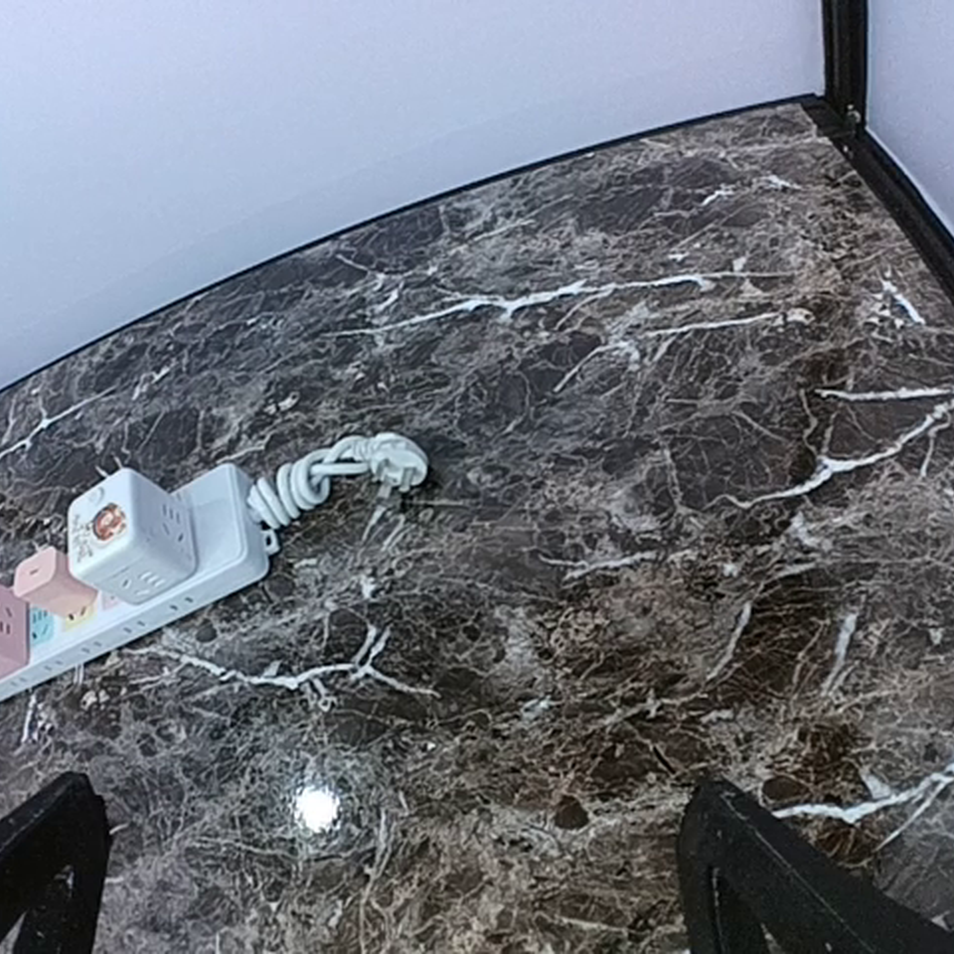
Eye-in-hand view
fingertip approach distance the power strip	280 millimeters
the power strip lateral position vs fingertips	left by 94 millimeters
lateral correction for the white plug seen at (130, 545)	left by 147 millimeters
